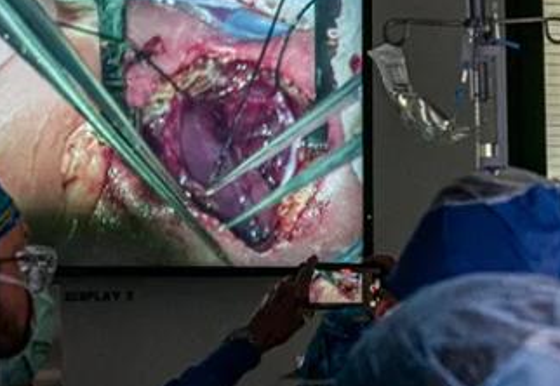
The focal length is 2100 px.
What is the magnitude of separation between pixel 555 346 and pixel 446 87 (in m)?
3.54

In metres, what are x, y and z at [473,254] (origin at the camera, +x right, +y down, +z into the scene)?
(0.25, 0.08, 2.73)

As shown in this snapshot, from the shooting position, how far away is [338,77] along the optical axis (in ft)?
14.4

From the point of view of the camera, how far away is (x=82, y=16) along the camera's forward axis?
4.26 meters

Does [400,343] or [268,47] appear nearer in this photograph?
[400,343]

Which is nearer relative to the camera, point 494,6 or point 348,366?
point 348,366

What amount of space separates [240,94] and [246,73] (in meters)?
0.04

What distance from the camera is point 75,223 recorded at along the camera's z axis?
427 centimetres

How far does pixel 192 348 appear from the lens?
4459 millimetres

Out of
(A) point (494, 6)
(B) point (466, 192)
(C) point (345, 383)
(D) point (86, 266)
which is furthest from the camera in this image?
(D) point (86, 266)

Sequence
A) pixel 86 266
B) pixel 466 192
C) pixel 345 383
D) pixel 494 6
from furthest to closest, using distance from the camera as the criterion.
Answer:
pixel 86 266, pixel 494 6, pixel 466 192, pixel 345 383

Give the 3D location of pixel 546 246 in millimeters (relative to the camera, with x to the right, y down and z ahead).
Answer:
(352, 70, 2756)

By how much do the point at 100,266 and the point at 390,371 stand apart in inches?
116

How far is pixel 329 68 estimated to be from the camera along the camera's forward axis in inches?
173

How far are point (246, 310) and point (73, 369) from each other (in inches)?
15.2

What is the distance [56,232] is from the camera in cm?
427

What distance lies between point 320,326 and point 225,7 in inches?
40.9

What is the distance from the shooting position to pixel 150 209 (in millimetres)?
4315

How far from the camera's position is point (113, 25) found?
14.0ft

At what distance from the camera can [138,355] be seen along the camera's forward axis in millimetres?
4422

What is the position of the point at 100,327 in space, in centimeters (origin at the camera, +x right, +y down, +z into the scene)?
(-37, 28, 439)

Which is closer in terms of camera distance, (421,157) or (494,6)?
(494,6)

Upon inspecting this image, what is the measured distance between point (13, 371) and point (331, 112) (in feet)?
5.86
